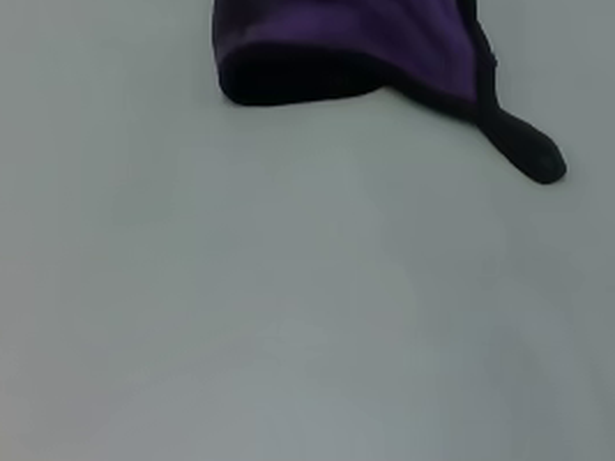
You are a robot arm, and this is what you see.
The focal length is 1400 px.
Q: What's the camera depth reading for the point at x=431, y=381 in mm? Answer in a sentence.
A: The depth is 504mm.
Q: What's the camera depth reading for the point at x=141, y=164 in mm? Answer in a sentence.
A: The depth is 555mm.
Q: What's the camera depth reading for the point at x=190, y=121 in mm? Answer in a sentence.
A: The depth is 564mm.
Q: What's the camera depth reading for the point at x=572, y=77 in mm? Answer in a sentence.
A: The depth is 567mm.
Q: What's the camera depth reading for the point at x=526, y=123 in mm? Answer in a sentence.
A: The depth is 555mm.
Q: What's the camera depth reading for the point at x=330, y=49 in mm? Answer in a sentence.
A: The depth is 555mm.
